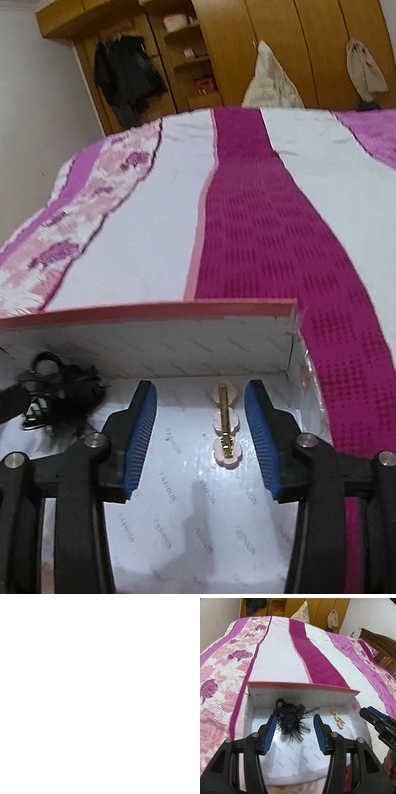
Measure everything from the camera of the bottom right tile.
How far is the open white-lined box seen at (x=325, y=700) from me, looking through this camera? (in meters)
It's about 0.229 meters away.
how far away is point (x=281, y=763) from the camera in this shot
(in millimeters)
Roughly 140 millimeters.
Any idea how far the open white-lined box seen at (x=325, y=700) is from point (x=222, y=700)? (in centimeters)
They're about 26.3 centimeters apart.
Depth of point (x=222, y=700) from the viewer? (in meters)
That's 0.171 meters.
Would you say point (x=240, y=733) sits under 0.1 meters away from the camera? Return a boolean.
false
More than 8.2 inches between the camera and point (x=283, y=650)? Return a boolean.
true
